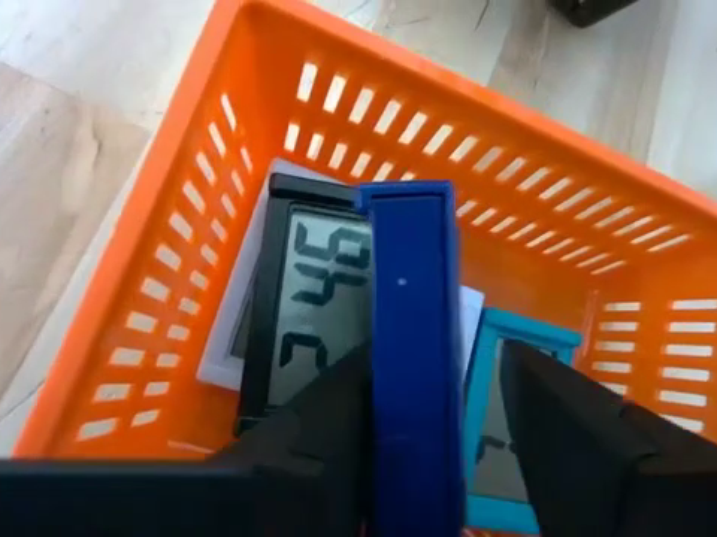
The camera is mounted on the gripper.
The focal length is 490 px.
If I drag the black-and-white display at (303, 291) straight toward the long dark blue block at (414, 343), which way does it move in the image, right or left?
right
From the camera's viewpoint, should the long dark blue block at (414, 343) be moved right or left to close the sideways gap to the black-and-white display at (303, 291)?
left
